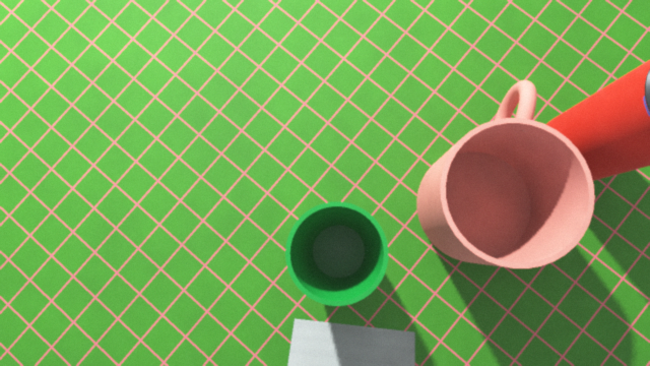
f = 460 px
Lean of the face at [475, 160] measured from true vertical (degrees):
90
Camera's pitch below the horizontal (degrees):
82
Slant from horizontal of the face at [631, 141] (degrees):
90
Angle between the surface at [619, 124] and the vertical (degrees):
0
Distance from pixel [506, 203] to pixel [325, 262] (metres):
0.140
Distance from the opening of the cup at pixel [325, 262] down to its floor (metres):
0.085
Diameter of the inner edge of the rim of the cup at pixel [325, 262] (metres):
0.052
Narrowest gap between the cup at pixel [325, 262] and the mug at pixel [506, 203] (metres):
0.036
